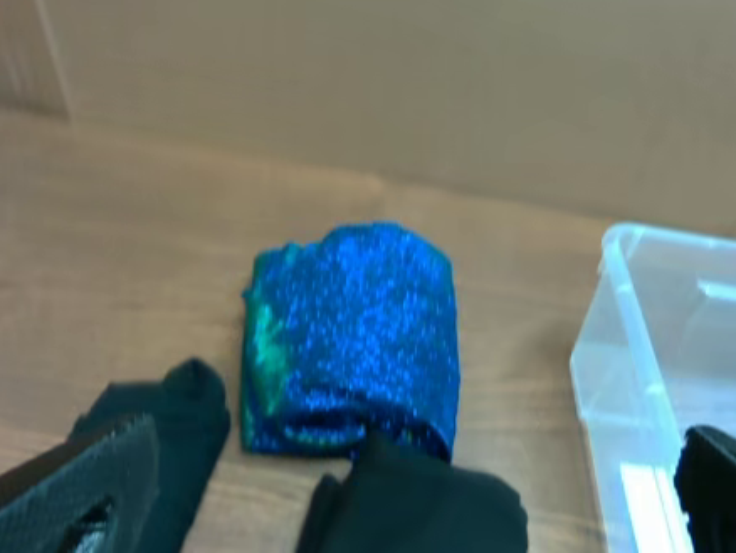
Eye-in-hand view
Q: Please estimate how far the black cloth at <410, 505> lies ahead of the gripper tips along its pointing axis.
A) 59.8 cm
B) 15.1 cm
C) 119.1 cm
D) 30.0 cm
A: B) 15.1 cm
Q: Homework: in the wrist camera image, how far above or below the gripper axis is the black cloth at <410, 505>?
A) 20.2 cm down
B) 20.2 cm up
A: A) 20.2 cm down
Q: Where does the sparkly blue cloth at <352, 316> sit laterally compared with the fingertips?
A) 4.5 cm to the right
B) 4.5 cm to the left
A: B) 4.5 cm to the left
Q: How far away along the pointing direction is the sparkly blue cloth at <352, 316> from the gripper fingertips?
A) 26.3 cm
B) 51.6 cm
C) 13.4 cm
D) 6.8 cm
A: A) 26.3 cm
